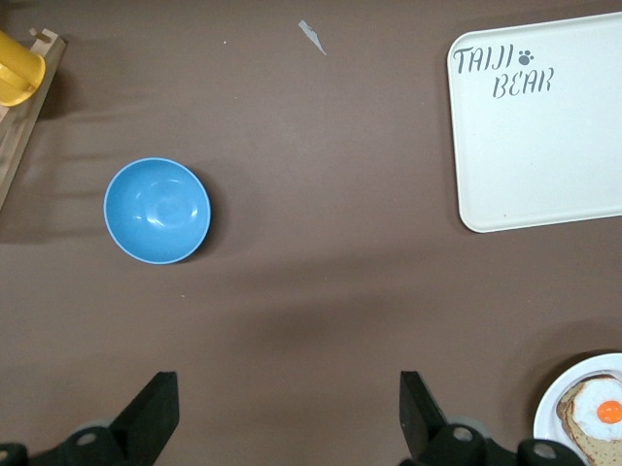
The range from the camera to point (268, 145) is 20 inches.
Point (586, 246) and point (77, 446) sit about 25 inches from each other.
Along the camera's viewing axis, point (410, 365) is 22 inches out.
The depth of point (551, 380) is 22 inches.
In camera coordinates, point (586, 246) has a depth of 21 inches.
